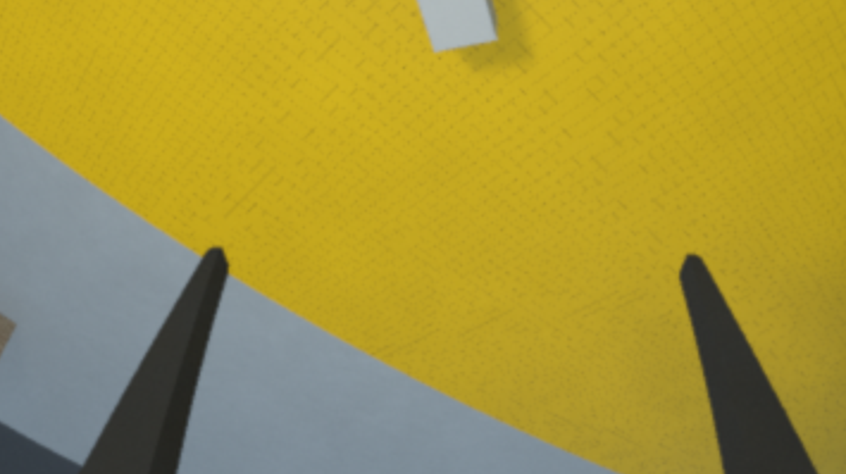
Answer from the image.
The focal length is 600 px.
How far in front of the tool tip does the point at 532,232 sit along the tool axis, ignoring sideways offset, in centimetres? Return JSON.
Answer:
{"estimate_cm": 15.9}
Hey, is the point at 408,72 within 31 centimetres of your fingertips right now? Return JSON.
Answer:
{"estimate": true}
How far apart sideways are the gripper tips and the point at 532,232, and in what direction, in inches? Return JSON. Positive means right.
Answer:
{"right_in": 1.7}
